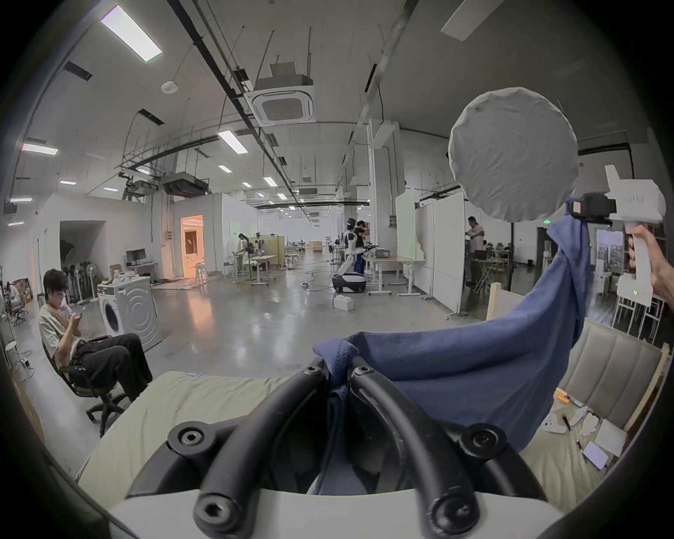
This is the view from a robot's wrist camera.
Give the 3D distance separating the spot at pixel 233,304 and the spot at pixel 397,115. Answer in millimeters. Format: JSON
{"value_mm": 6753}
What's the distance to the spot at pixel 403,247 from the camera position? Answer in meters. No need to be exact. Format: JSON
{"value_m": 4.21}
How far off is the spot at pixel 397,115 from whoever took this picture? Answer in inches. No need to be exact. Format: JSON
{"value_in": 186}
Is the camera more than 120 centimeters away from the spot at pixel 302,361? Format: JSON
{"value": true}
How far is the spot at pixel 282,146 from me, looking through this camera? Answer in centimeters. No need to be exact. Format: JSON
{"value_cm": 637}
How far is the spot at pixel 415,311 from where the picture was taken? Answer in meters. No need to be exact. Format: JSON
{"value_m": 2.98}
